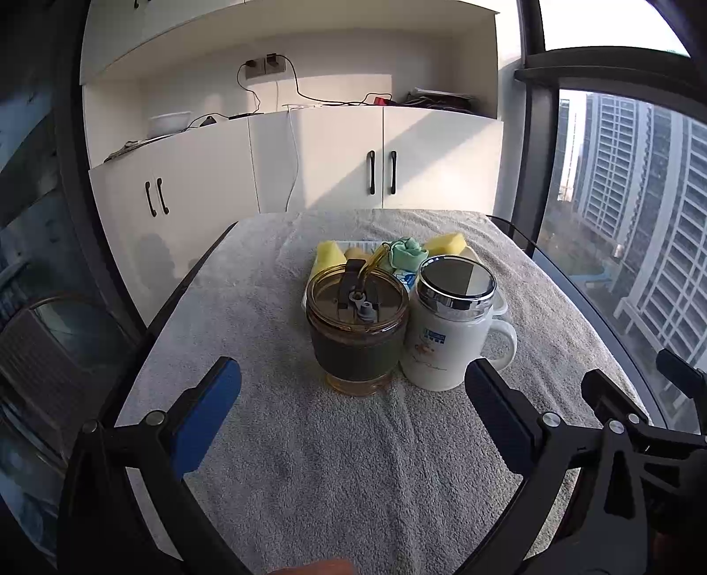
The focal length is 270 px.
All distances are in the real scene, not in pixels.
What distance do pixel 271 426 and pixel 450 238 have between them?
0.364 meters

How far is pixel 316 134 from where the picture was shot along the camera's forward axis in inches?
26.69

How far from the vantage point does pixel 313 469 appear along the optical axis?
0.197 meters

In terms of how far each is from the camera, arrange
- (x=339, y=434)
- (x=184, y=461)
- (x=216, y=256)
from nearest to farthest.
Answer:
(x=184, y=461) → (x=339, y=434) → (x=216, y=256)

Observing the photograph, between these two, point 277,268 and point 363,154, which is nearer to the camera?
point 277,268

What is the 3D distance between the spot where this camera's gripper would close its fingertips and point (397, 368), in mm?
178

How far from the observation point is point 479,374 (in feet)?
0.307

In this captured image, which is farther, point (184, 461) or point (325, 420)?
point (325, 420)

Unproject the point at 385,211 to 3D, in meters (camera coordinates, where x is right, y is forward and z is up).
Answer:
(0.092, 0.706, 0.191)

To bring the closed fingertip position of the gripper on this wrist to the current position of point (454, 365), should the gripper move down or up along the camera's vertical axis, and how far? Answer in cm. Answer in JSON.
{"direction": "down", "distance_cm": 4.3}

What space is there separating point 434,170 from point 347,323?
27.42 inches

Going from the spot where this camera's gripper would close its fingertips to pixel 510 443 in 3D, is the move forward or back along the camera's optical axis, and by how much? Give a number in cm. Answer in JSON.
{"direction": "back", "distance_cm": 6.5}

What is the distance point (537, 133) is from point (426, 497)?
35.62 inches

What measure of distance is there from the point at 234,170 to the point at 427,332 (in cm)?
75.2

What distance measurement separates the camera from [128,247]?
0.837 m

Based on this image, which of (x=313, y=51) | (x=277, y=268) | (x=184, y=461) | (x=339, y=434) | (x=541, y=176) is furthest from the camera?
(x=313, y=51)

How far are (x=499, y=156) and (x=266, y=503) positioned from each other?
95.9 centimetres

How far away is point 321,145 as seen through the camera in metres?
0.698

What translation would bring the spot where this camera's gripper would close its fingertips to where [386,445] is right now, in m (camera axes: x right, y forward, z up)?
(0.033, 0.085, -0.114)

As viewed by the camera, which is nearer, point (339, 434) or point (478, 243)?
point (339, 434)

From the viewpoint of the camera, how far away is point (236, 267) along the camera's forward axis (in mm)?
485

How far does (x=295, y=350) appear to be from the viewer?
0.317 metres

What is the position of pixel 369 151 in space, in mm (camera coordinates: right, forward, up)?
(52, 709, 373)

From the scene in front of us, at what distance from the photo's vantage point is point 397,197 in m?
0.786

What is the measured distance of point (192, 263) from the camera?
0.896 metres

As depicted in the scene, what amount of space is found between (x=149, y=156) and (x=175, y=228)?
0.924 feet

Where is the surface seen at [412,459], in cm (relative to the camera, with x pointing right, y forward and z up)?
(5.5, 20.2, -15.8)
